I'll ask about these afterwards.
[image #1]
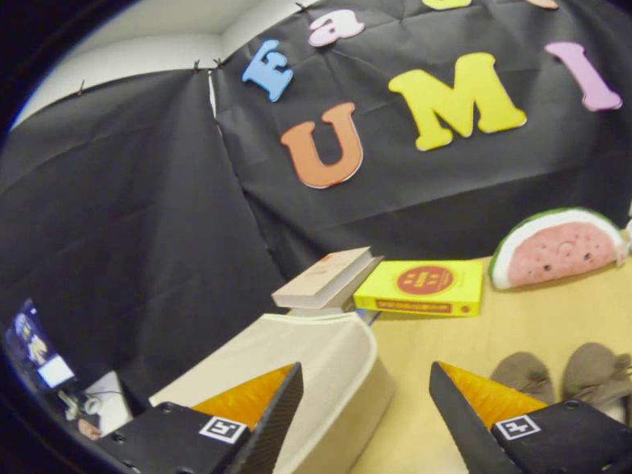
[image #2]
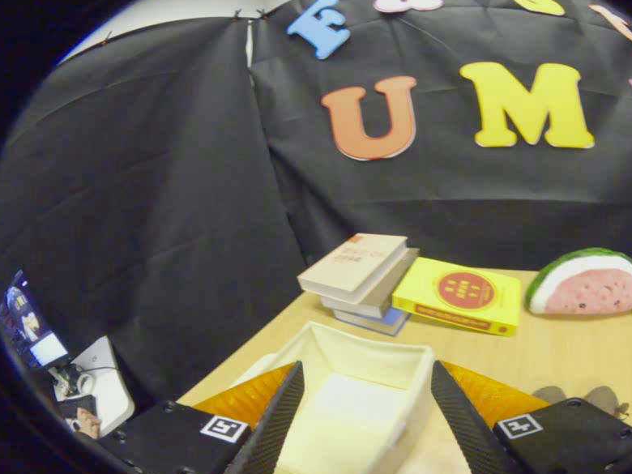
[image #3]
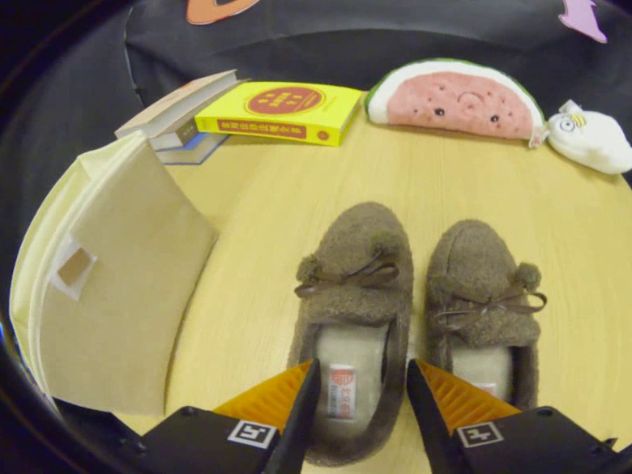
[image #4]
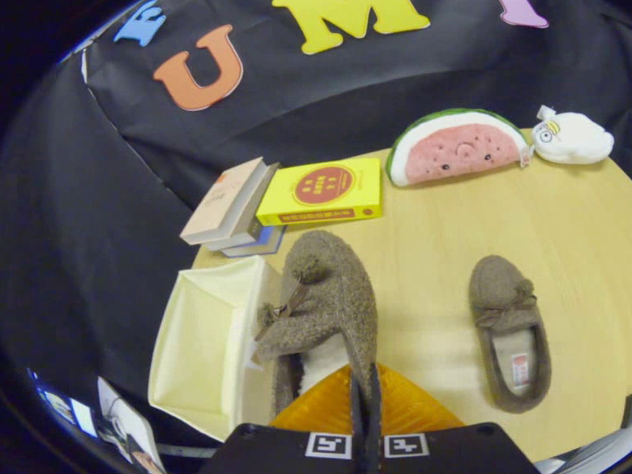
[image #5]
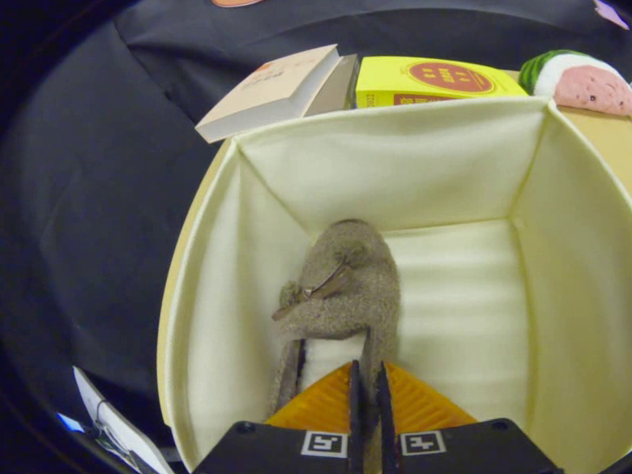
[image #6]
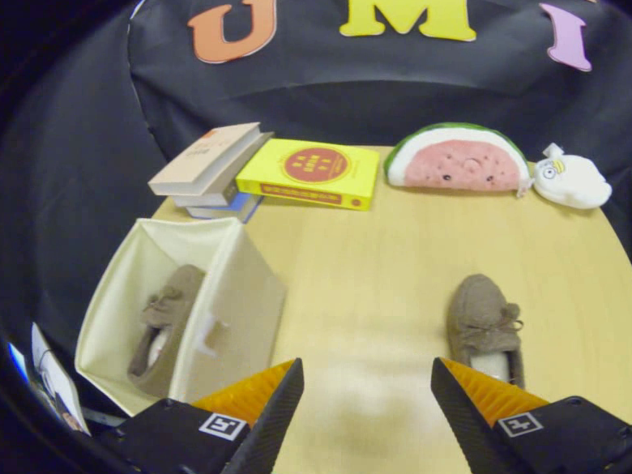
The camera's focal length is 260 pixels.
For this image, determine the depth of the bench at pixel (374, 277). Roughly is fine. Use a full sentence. From the lens, the bench at pixel (374, 277) is about 14 inches away.
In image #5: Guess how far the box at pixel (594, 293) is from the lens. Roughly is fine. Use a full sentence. The box at pixel (594, 293) is at a depth of 3 inches.
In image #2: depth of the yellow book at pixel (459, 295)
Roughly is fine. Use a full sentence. The yellow book at pixel (459, 295) lies at roughly 18 inches from the camera.
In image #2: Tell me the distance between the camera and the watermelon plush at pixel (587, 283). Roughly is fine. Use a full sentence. The watermelon plush at pixel (587, 283) lies at roughly 11 inches from the camera.
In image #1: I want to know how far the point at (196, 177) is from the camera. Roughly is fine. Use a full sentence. The camera's distance to the point at (196, 177) comes out to 44 inches.
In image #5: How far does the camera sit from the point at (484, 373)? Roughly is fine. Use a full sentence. Seen from the camera, the point at (484, 373) lies at a depth of 5 inches.
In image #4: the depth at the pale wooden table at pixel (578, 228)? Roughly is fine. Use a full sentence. From the lens, the pale wooden table at pixel (578, 228) is about 11 inches away.
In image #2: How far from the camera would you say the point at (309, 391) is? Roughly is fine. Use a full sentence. The point at (309, 391) is at a depth of 14 inches.
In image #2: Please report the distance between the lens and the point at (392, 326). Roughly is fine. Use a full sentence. The estimated depth of the point at (392, 326) from the camera is 19 inches.
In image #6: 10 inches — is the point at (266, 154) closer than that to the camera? no
